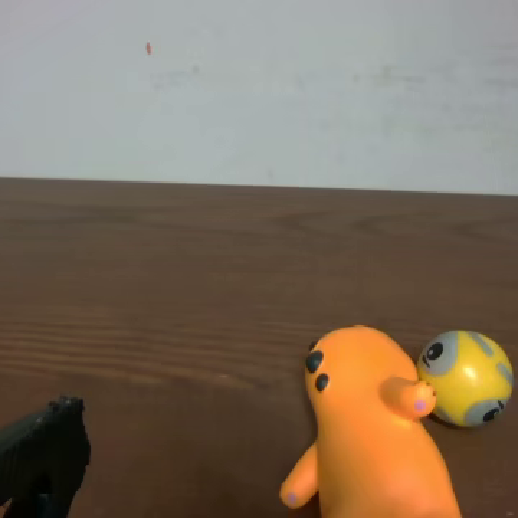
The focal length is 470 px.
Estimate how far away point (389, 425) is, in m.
0.219
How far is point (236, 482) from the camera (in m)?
0.261
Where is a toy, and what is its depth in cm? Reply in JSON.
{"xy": [464, 364], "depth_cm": 28.1}
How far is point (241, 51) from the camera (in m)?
0.527
